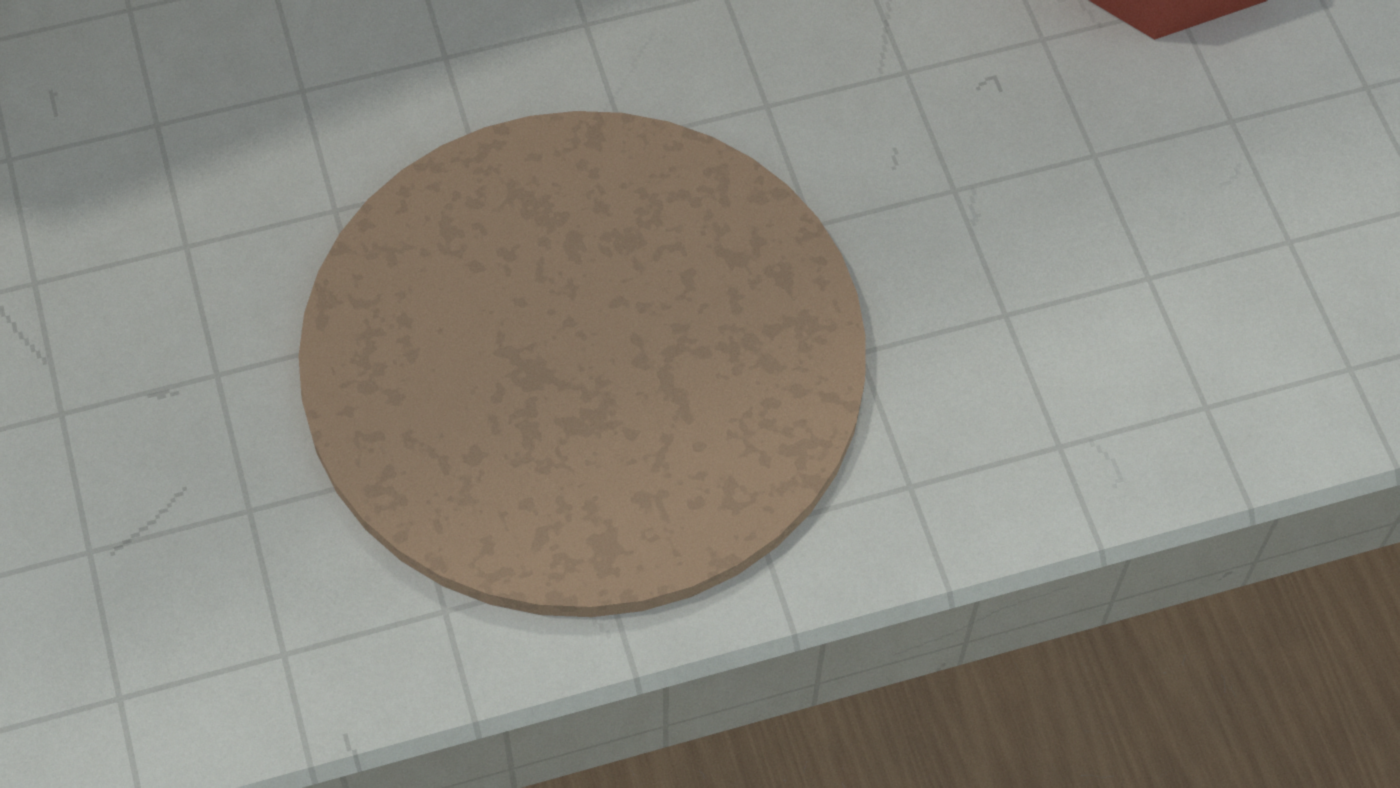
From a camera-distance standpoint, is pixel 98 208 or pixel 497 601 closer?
pixel 497 601

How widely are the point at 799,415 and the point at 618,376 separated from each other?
0.096 feet

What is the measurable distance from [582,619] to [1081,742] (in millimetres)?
878

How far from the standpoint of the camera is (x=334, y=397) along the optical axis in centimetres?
39.5

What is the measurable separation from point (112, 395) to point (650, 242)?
8.9 cm

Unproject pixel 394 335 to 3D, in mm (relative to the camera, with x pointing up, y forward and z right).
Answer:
(9, 400, -49)

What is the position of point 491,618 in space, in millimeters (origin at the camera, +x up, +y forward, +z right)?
(-34, 382, -32)

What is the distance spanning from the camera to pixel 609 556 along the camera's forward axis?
1.255ft

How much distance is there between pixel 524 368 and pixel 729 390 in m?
0.033

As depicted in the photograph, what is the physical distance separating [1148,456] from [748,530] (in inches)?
2.56

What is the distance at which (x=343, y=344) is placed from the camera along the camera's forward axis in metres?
0.399

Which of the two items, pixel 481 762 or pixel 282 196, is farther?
pixel 282 196

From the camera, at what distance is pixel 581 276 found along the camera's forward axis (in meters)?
0.406

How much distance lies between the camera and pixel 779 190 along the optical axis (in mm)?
414

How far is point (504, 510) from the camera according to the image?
386mm

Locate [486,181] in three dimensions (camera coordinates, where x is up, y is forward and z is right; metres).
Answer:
(0.035, 0.414, -0.035)

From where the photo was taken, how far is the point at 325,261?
0.406 meters

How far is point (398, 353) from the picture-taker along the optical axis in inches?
15.69

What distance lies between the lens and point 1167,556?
394mm

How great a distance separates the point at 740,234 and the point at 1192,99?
0.083 metres
